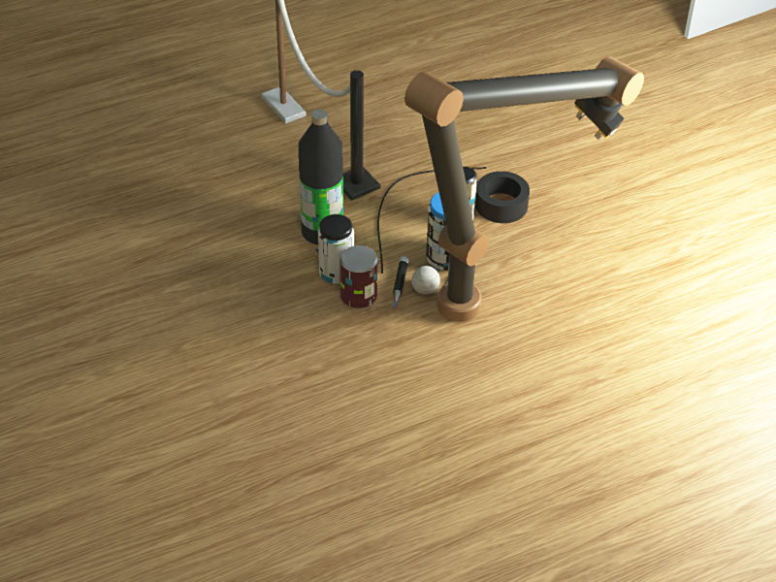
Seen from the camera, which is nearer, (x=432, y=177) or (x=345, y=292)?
(x=345, y=292)

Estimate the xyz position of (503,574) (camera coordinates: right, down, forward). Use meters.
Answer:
(0.195, 0.478, 2.389)

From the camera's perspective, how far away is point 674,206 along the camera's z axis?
303.4cm

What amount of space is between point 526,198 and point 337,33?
764 millimetres

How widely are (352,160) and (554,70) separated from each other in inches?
25.19

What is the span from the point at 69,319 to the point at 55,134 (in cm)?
57.5

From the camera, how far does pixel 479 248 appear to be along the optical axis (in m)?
2.672

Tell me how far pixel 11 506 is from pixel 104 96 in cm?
114.5

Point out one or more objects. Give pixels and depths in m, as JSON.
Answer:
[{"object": "marker", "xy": [400, 278], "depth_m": 2.844}, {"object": "can", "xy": [358, 276], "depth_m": 2.742}]

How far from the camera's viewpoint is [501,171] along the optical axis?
3031 millimetres

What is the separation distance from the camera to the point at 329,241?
9.091 feet

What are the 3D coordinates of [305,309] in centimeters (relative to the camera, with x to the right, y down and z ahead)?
(-16.4, 3.7, 280.6)

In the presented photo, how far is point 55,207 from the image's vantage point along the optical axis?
3.003 m

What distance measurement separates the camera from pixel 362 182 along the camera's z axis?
304.8cm

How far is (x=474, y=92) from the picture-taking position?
236.4 cm

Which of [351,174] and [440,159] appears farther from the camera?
[351,174]

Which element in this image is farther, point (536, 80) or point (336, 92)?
point (336, 92)

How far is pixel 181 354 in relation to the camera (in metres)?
2.720
